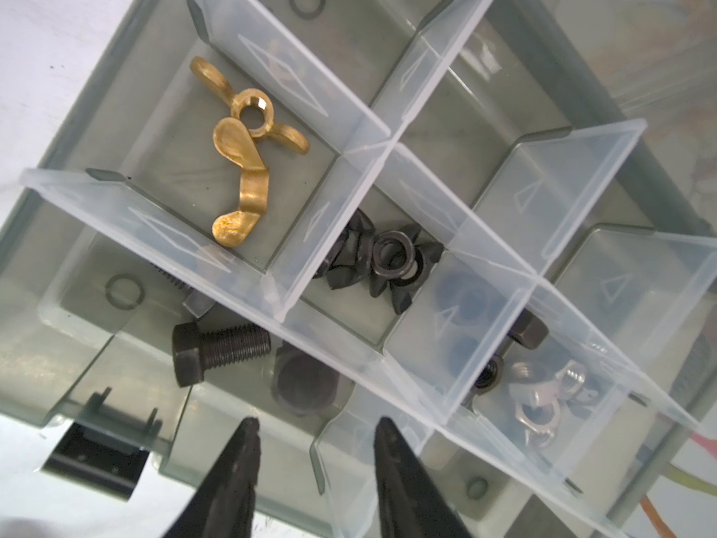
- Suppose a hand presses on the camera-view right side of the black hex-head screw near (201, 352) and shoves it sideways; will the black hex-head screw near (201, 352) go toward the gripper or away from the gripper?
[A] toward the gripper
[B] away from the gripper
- B
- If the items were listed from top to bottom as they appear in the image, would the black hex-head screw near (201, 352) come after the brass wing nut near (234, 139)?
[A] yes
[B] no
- A
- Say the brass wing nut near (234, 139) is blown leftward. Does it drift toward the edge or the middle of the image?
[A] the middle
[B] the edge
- B
